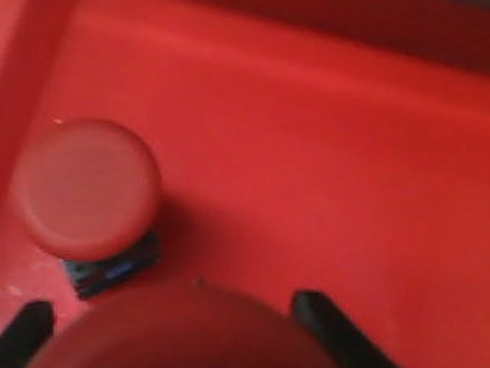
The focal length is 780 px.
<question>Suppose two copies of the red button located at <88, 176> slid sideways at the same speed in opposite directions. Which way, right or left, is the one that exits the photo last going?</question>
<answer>Right.</answer>
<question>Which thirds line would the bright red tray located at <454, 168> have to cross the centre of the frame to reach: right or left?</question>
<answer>Left.</answer>
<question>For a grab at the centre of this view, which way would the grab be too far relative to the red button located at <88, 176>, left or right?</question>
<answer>Right.</answer>
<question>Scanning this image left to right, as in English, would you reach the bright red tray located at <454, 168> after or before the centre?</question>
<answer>After.</answer>
